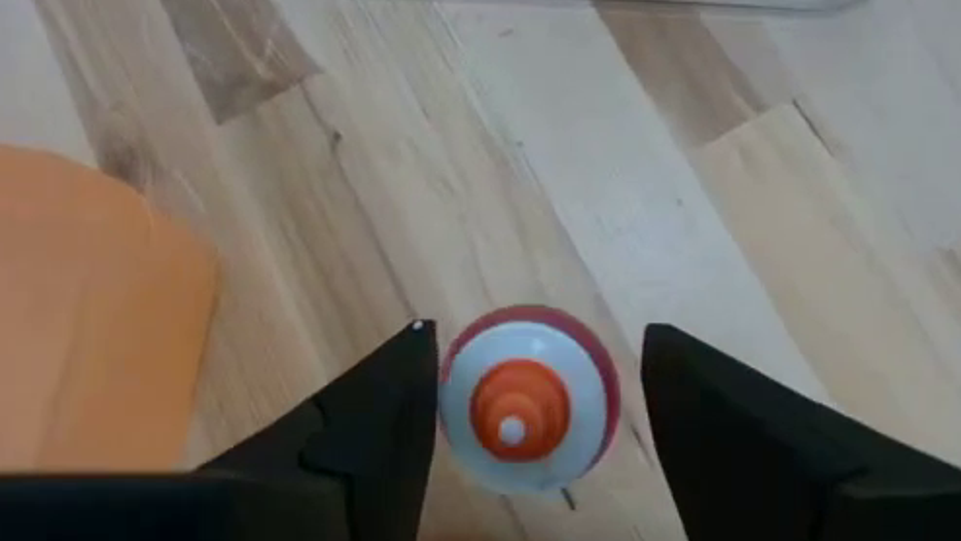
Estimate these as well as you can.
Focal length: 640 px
Question: What's the lateral misalignment of the upright bottle at (524, 397) relative to the jaws?
Answer: Left by 0.2 inches

